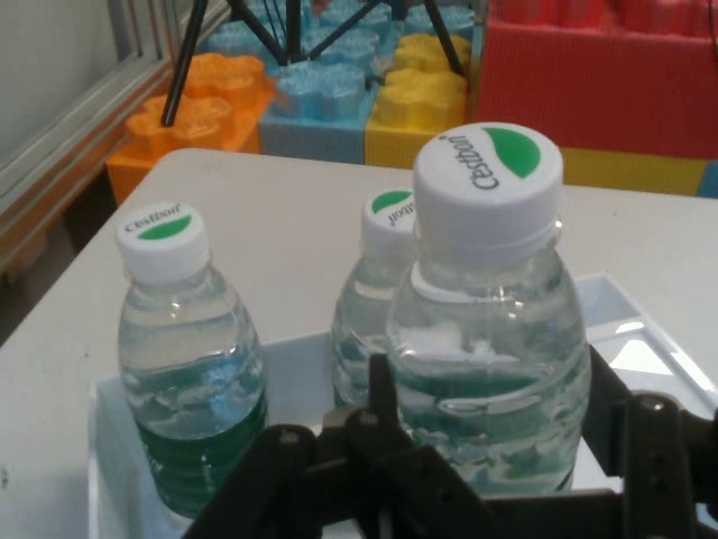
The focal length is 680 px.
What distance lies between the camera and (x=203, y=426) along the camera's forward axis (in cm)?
29.1

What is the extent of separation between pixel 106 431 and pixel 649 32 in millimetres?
775

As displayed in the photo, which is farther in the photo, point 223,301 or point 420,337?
point 223,301

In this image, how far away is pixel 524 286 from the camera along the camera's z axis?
0.488 feet

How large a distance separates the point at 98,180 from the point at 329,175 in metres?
0.42

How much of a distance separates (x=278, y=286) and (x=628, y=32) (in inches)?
22.89

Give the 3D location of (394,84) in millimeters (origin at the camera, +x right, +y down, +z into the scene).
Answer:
(50, -268, 992)

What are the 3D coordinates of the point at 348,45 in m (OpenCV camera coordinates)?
(-0.018, -0.353, 1.078)

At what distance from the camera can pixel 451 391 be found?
15.5 centimetres

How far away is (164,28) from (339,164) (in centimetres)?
51.8

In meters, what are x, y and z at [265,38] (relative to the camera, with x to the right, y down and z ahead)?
(-0.138, -0.337, 1.000)

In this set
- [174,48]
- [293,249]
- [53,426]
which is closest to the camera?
[53,426]

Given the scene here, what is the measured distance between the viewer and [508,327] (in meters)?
0.15

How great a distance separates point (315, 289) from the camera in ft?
1.73

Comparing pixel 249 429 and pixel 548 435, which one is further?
pixel 249 429

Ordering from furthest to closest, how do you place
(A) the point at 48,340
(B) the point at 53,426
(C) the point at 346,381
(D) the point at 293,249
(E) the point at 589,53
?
1. (E) the point at 589,53
2. (D) the point at 293,249
3. (A) the point at 48,340
4. (B) the point at 53,426
5. (C) the point at 346,381

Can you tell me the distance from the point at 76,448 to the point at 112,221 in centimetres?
24.4

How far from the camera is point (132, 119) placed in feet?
3.01

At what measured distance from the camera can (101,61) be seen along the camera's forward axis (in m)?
1.00

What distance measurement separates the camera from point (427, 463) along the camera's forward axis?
11.1 centimetres

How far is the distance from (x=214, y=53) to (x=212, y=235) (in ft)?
1.90

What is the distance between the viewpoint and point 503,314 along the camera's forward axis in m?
0.15

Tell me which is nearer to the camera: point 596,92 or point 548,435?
point 548,435
